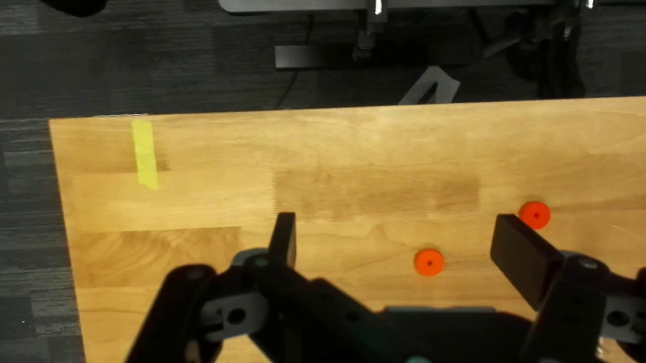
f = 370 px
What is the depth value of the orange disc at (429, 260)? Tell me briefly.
Estimated at 49.0 cm.
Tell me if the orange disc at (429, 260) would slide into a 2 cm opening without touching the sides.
no
